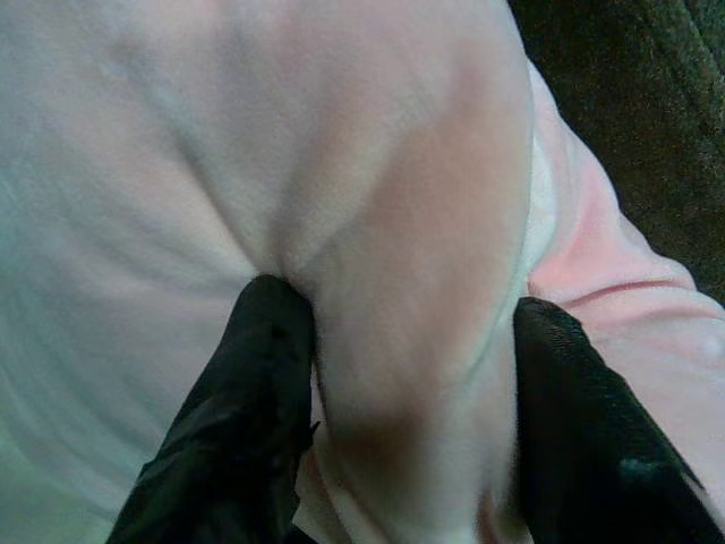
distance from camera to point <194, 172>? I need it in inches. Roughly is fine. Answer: 3in
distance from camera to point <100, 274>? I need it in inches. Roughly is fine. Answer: 4in
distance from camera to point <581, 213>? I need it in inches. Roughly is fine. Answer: 5in
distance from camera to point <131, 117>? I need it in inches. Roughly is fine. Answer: 3in
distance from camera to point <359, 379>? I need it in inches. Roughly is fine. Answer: 3in
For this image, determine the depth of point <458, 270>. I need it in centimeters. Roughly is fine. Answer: 7cm
